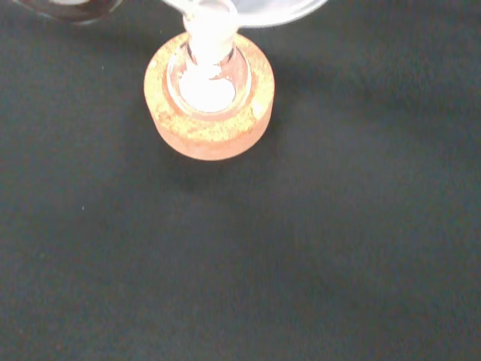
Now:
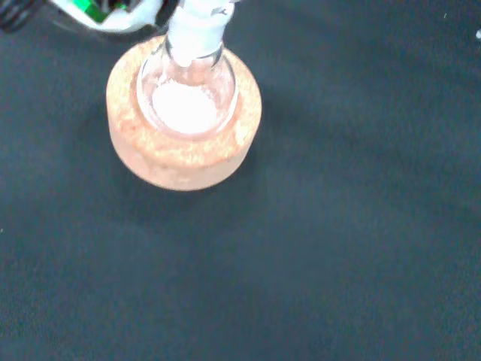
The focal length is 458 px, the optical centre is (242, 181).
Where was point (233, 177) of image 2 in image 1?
[259, 143]
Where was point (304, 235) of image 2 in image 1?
[325, 185]
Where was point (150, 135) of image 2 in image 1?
[183, 121]
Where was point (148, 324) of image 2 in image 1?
[202, 269]
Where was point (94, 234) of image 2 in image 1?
[152, 204]
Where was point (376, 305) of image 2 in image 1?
[393, 238]
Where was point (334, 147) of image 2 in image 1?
[348, 103]
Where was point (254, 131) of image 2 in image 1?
[269, 104]
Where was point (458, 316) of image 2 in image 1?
[470, 240]
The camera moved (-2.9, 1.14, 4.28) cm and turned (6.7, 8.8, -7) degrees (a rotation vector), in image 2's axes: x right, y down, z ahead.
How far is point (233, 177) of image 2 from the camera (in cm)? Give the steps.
In image 1: (259, 143)
Lens distortion: small
Without the rotation = (259, 143) rotated by (-6.7, -8.8, 7) degrees = (190, 195)
Disparity in x = 190 − 233 = -43 px
Pixels from centre = 190 − 242 = -52 px
Depth = (focal length × move right − pixels from centre × move ahead) ÷ disparity = (458 × (-2.9) − (-52) × 4.28) ÷ (-43) = (-1328.2 − (-222.56)) ÷ (-43) = -1105.64 ÷ (-43) = 25.7 cm
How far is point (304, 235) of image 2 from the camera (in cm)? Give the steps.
In image 1: (325, 185)
Lens distortion: small
Without the rotation = (325, 185) rotated by (-6.7, -8.8, 7) degrees = (250, 244)
Disparity in x = 250 − 304 = -54 px
Pixels from centre = 250 − 242 = 8 px
Depth = (focal length × move right − pixels from centre × move ahead) ÷ disparity = (458 × (-2.9) − 8 × 4.28) ÷ (-54) = (-1328.2 − 34.24) ÷ (-54) = -1362.44 ÷ (-54) = 25.2 cm
